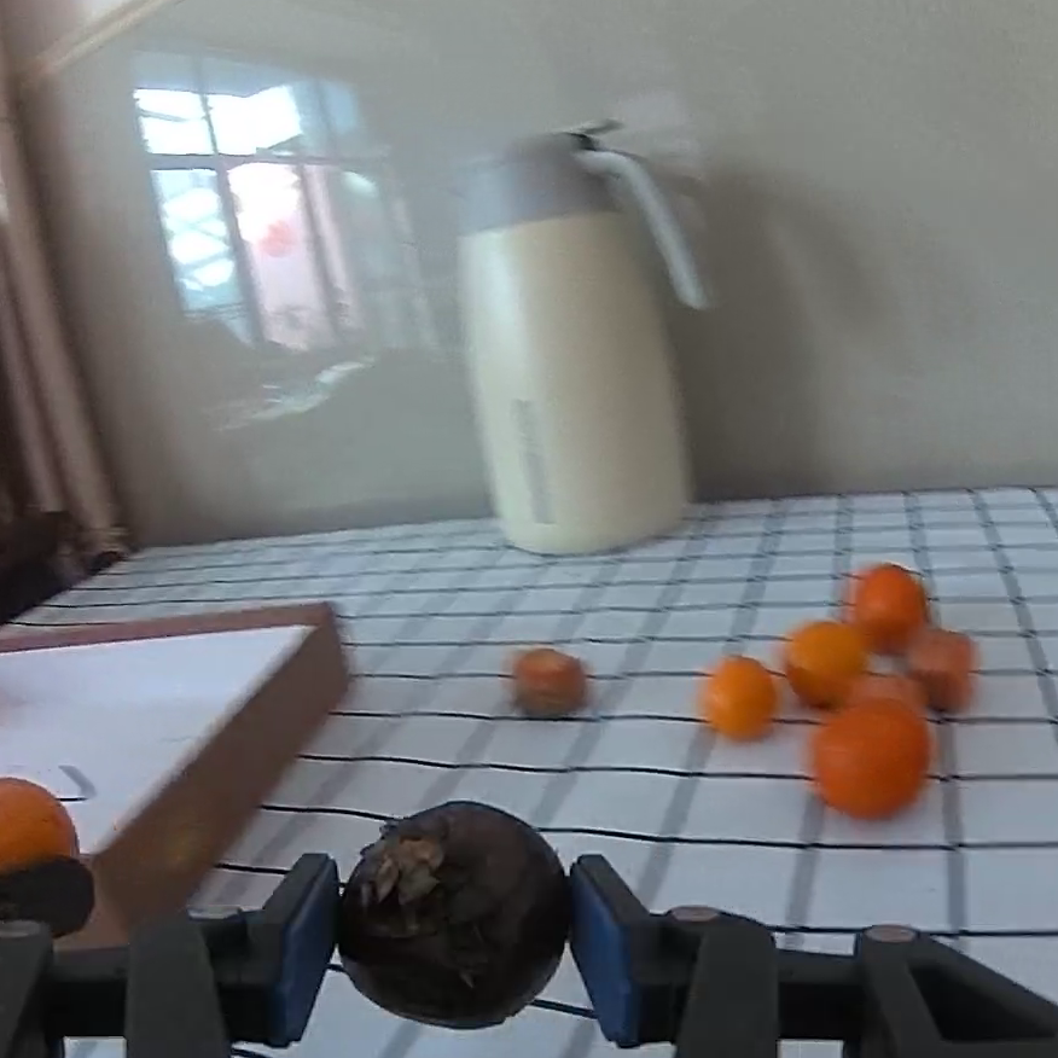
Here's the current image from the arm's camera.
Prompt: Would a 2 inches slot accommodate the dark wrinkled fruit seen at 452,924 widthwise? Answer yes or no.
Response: yes

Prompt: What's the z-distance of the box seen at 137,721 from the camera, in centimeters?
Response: 46.3 centimeters

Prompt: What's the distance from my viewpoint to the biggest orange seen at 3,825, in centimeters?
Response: 19.5 centimeters

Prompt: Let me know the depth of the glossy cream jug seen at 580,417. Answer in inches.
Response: 21.3 inches

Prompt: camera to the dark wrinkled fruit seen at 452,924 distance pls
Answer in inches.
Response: 4.7 inches

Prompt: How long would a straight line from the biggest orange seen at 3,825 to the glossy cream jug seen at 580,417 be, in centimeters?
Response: 43.6 centimeters

